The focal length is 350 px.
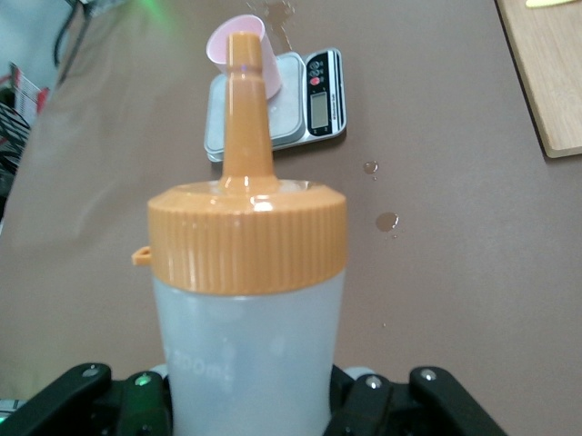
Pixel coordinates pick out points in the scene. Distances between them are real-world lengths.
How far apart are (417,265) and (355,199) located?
10.6 cm

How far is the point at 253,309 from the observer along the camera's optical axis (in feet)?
0.24

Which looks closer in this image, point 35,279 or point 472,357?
point 472,357

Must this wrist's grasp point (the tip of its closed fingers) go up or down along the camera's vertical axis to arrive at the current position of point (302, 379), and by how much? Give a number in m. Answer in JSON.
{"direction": "up", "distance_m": 0.019}

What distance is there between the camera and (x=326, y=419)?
8.9 centimetres

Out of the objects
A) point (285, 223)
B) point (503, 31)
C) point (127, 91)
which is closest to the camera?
point (285, 223)

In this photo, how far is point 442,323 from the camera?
0.34m

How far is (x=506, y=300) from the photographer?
0.33 meters

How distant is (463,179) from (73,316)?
56.4cm

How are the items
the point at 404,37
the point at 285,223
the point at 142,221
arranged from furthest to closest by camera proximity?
the point at 142,221 → the point at 404,37 → the point at 285,223

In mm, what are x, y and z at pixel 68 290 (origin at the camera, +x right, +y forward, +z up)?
(-349, 541, -110)

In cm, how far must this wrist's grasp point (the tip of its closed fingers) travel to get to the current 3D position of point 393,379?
22.6

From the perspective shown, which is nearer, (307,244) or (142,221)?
(307,244)

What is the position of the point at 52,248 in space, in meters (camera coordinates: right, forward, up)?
(-0.408, 0.589, -0.049)

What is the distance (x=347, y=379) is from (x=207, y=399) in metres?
0.05

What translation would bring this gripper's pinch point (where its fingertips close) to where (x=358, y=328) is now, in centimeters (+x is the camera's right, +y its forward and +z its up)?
(7.9, 20.3, -5.4)

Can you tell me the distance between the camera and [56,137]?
0.70 m

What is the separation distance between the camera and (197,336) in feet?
0.26

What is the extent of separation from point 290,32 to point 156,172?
31.1cm

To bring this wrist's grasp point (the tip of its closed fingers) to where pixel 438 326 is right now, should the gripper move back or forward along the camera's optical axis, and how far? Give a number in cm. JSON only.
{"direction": "forward", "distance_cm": 17.7}

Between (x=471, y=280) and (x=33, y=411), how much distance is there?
1.157 feet

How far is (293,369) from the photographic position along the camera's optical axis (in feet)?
0.28

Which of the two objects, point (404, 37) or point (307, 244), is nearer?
point (307, 244)

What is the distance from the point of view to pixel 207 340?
7.8 centimetres

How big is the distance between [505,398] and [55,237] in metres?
0.67

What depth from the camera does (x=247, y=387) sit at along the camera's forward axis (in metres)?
0.08

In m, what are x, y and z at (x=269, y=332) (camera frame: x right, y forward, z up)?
(-0.005, 0.077, -0.025)
